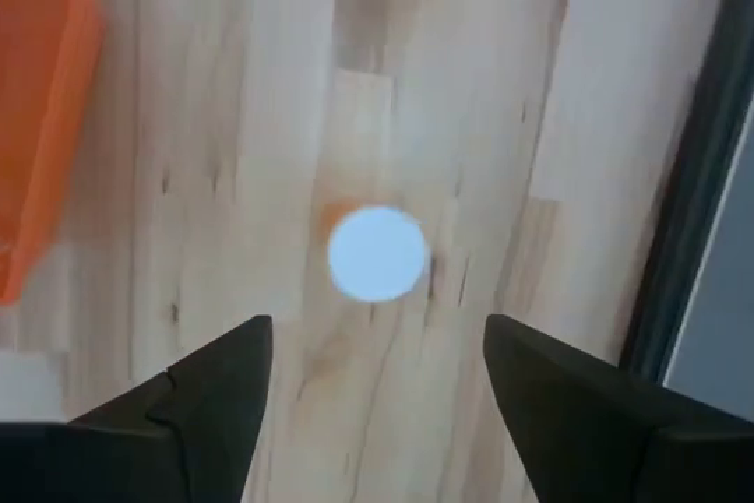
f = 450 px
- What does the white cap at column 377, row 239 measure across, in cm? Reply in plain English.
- A gripper closing on the white cap at column 377, row 239 needs an opening of about 4.5 centimetres.
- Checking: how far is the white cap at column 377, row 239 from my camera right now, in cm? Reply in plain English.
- Seen from the camera, the white cap at column 377, row 239 lies at a depth of 20.1 centimetres.
